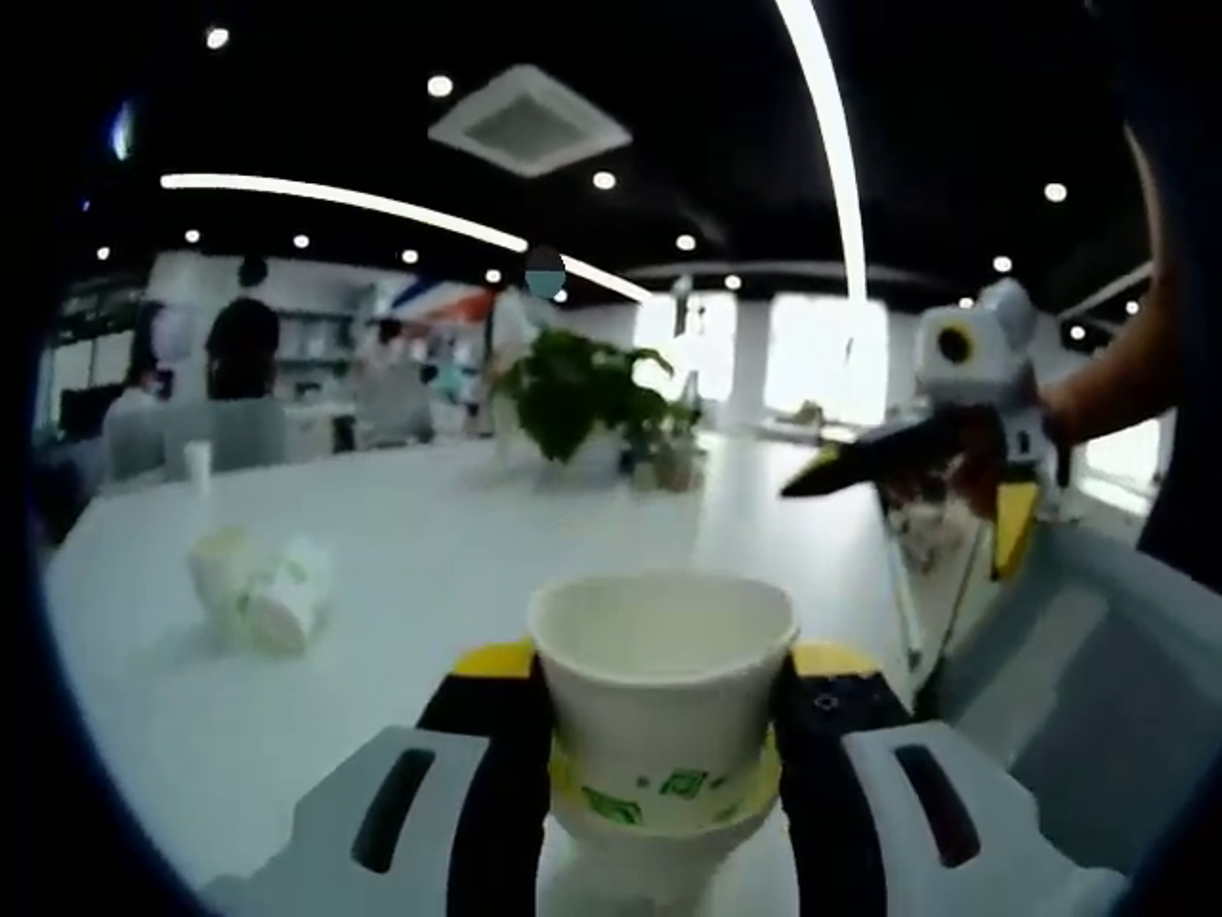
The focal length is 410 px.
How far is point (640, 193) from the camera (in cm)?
325.6
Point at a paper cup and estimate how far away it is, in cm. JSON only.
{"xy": [659, 660], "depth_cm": 12.4}
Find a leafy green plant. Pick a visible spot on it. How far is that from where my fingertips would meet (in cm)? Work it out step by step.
Where the fingertips would meet: at (643, 625), depth: about 12.4 cm
Leafy green plant: at (569, 386), depth: about 67.8 cm
Ahead = object depth - fingertip depth = 67.8 - 12.4 = 55.4 cm
Right of the fingertips: about -13.7 cm
Down from the fingertips: about -18.9 cm
Total distance = sqrt(ahead^2 + right^2 + down^2) = sqrt(55.4^2 + (-13.7)^2 + (-18.9)^2) = 60.1 cm
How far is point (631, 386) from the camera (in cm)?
74.2
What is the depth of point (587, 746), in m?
0.081
